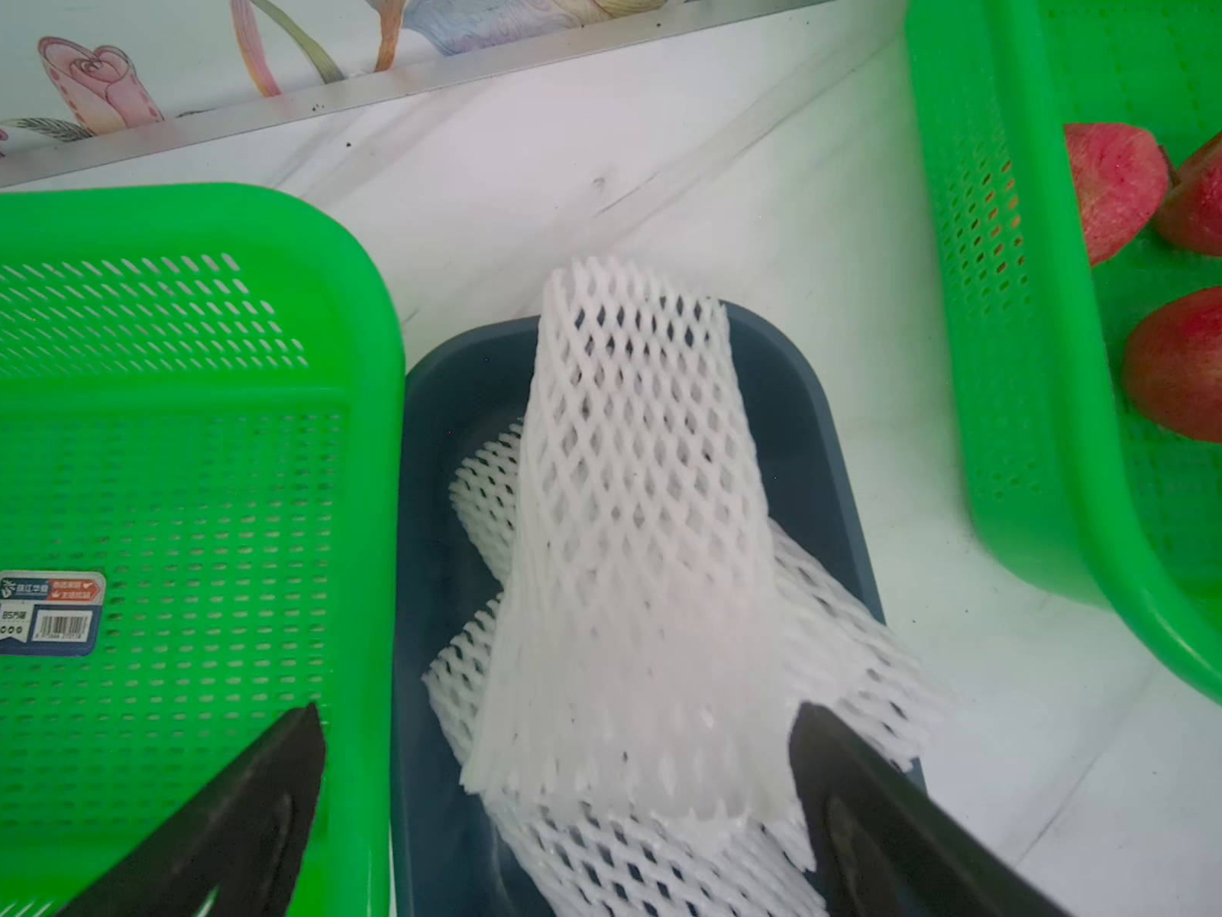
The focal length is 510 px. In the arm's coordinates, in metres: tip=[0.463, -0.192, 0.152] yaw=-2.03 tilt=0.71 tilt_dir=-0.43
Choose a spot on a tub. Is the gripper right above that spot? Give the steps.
Tub: pixel (817, 445)
Spot straight below the gripper: (566, 646)
Error right in the picture ≈ 0.089 m
Error up in the picture ≈ 0.068 m
Picture right, in the arm's axes = (cos(yaw), sin(yaw)) = (cos(-2.03), sin(-2.03)) = (-0.443, -0.896)
Picture up, in the arm's axes = (-sin(yaw), cos(yaw)) = (0.896, -0.443)
Move = error right · picture right + error up · picture up = 0.089 · (-0.443, -0.896) + 0.068 · (0.896, -0.443) = (0.022, -0.110) m
Target = tip + move = (0.463, -0.192) + (0.022, -0.110) = (0.485, -0.302) m
Length of the move = √(0.022² + (-0.110)²) = 0.112 m
Lined up (within 0.02 m)? 0.112 ≥ 0.02, so no
